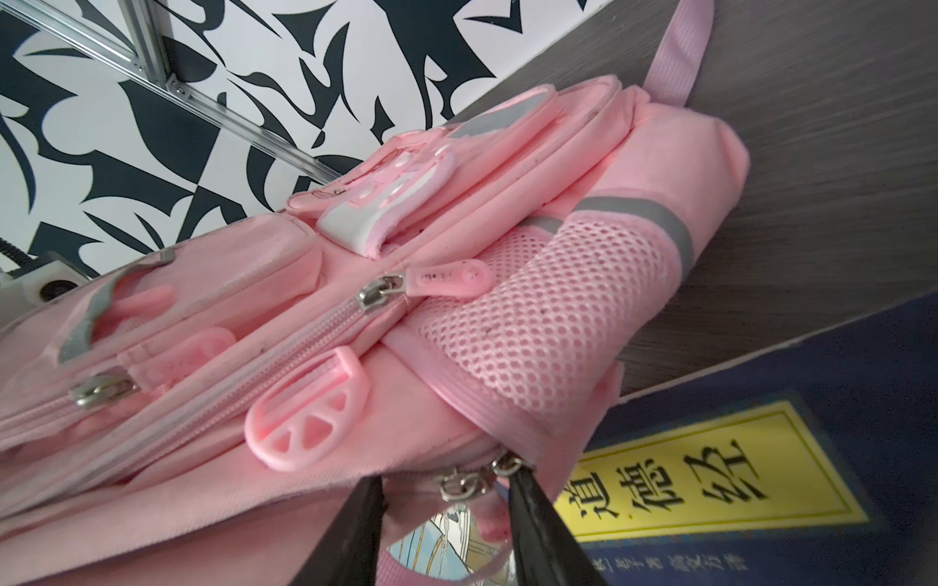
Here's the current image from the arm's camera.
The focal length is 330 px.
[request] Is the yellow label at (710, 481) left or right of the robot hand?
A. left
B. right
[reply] B
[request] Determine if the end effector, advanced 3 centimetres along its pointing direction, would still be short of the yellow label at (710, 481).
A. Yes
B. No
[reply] B
